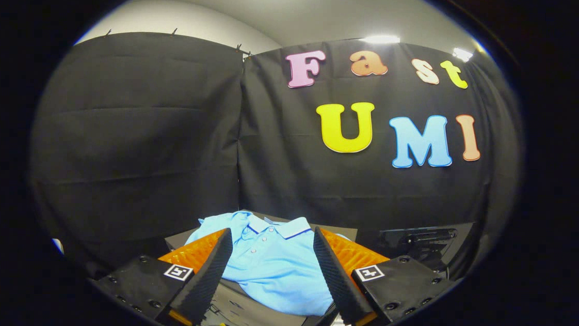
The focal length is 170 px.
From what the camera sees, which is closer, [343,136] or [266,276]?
[266,276]

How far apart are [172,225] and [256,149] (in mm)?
681

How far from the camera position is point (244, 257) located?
24.6cm

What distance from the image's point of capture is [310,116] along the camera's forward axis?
0.946m

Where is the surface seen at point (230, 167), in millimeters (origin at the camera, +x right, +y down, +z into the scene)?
(-337, 27, 935)

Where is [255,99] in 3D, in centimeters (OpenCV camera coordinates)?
(-20.5, -45.6, 97.3)

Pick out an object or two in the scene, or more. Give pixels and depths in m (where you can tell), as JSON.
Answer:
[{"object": "light blue polo shirt", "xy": [273, 271], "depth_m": 0.203}, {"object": "grey tabletop", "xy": [253, 317]}]

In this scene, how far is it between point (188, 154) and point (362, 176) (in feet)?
3.002

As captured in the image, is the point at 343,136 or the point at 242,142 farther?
the point at 242,142

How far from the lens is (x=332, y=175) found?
3.002 feet

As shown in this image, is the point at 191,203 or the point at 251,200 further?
the point at 251,200

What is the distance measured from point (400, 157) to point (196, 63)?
4.291 feet

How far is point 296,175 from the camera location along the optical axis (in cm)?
97.3

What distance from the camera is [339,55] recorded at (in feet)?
2.828

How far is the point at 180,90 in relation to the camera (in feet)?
2.237

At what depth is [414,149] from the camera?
71.2 cm

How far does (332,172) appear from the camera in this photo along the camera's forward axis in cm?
91.4

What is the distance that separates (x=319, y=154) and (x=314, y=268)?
0.772m
